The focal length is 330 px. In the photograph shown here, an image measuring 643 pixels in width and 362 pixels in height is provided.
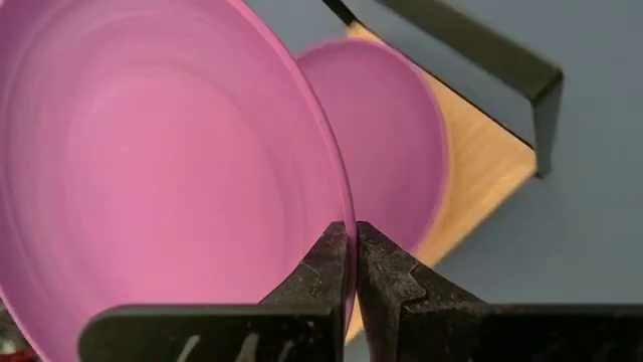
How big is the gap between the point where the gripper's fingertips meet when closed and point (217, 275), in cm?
7.1

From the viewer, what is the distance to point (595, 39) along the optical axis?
23.1cm

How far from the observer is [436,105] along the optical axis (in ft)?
0.678

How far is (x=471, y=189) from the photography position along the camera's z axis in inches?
8.69

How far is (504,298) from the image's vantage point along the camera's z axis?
24.4 centimetres

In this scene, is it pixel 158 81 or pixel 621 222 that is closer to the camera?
pixel 158 81

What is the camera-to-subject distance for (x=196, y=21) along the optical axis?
11.5 centimetres

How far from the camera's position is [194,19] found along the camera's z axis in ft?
0.375

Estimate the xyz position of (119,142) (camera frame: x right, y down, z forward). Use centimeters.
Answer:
(-9.5, -1.9, 14.9)

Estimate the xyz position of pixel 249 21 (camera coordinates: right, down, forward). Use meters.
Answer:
(-0.023, -0.050, 0.100)

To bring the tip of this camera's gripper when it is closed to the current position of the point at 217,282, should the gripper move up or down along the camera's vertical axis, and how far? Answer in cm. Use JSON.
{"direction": "down", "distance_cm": 2.5}

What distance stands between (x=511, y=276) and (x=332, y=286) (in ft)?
0.764

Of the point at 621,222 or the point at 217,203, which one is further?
the point at 621,222

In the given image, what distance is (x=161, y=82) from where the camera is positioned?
0.438 feet

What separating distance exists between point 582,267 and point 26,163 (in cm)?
33.9

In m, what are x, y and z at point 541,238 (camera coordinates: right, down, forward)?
(0.159, 0.040, 0.236)

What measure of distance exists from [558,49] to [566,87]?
0.031 metres

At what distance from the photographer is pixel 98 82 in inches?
5.63

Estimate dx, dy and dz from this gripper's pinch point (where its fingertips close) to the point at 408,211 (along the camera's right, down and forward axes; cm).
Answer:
(4.5, -0.1, 10.2)

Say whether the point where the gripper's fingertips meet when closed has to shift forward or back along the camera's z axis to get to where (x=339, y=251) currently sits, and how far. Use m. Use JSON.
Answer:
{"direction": "back", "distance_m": 0.029}

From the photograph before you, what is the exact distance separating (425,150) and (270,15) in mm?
350

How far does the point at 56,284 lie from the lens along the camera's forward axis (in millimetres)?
173

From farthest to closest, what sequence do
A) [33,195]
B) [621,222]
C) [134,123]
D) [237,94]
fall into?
1. [621,222]
2. [33,195]
3. [134,123]
4. [237,94]

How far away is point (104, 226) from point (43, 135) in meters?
0.053

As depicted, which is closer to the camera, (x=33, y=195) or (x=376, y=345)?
(x=376, y=345)

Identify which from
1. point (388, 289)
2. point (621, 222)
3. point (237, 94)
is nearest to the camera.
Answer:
point (388, 289)
